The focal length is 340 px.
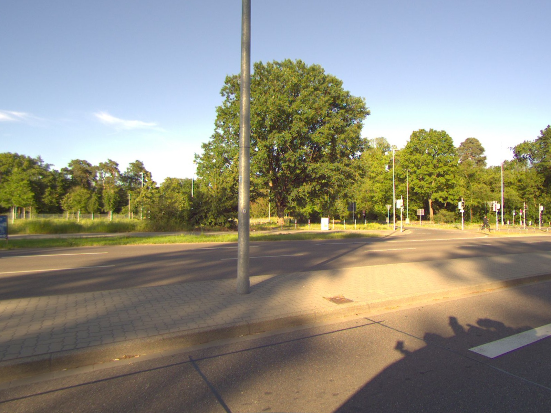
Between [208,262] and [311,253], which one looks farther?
[311,253]

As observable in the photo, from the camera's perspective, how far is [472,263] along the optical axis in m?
8.74

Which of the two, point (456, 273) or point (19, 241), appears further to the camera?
point (19, 241)

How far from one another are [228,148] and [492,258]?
34552 mm

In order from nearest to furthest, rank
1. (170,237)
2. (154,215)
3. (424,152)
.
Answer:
1. (170,237)
2. (154,215)
3. (424,152)

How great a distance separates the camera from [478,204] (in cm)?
7654

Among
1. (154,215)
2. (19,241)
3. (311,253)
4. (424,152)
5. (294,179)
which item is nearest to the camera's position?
(311,253)

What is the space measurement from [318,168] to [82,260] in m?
31.6

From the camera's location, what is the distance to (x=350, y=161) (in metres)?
39.1

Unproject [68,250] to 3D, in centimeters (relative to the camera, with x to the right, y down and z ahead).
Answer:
(-717, 146, 1176)

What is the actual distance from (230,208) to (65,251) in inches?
675

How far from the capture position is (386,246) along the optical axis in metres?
13.9

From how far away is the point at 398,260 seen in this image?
29.4 ft

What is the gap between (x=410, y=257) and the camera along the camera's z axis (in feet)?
34.6

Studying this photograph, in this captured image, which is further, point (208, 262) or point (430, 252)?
point (430, 252)

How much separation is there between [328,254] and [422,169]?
70.8 m

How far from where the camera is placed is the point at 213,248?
41.8 ft

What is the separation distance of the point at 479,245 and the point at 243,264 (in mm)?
11977

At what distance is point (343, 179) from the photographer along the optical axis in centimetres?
4104

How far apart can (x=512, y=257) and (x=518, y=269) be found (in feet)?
7.55

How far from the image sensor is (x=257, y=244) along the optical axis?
14.4 metres

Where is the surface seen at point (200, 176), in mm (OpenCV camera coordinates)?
(-8933, -3389, 40267)

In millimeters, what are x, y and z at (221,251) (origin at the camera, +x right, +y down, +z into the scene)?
(-1890, 1487, 11790)
